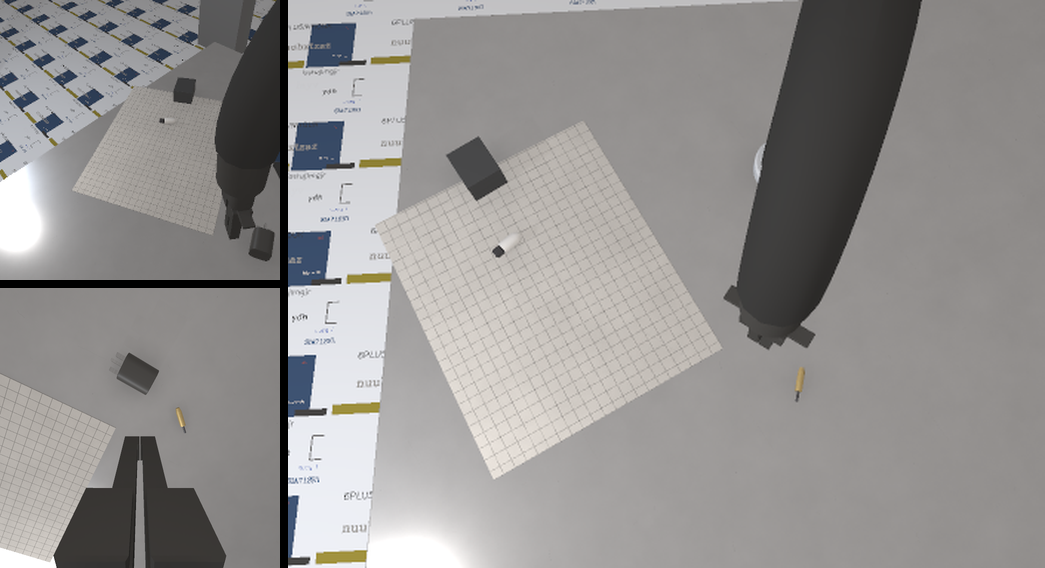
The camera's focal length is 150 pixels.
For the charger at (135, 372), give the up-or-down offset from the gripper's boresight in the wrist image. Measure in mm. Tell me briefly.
The charger at (135, 372) is 69 mm up.
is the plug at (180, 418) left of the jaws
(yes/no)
No
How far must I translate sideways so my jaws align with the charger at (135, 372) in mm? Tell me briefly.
6 mm to the left.
